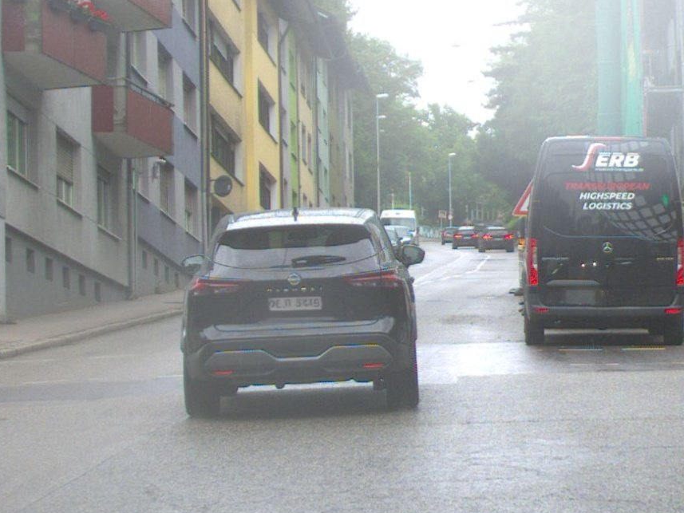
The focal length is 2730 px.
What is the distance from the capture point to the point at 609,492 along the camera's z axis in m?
15.4

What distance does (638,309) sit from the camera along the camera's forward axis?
32865mm

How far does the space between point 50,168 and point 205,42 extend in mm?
22955

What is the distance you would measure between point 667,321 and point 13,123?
1491 centimetres

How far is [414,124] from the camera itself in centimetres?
2034

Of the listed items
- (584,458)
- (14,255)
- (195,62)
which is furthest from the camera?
(195,62)

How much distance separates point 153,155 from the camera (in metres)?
59.5

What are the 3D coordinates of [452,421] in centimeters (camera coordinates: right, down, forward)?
(82, 121, 2021)

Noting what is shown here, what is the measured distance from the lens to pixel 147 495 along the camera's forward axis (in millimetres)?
15802

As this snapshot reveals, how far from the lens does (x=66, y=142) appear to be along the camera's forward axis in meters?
50.1

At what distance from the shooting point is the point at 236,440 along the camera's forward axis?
63.6ft

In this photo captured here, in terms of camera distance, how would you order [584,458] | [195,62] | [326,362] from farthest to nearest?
[195,62] → [326,362] → [584,458]

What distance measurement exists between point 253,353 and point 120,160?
36374 mm

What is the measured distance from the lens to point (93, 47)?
4785cm

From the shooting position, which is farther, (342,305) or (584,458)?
(342,305)

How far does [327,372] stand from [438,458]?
2.88 meters

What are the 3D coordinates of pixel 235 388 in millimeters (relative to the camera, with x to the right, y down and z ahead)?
(-798, 978, 20439)

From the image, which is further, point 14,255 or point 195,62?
point 195,62

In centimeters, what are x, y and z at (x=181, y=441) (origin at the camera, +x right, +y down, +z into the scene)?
(-115, 132, 1963)

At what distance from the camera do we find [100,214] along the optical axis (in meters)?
53.9

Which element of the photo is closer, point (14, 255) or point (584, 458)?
point (584, 458)

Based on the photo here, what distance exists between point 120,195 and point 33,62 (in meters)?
9.51

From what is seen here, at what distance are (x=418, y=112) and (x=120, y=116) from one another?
36.1 metres
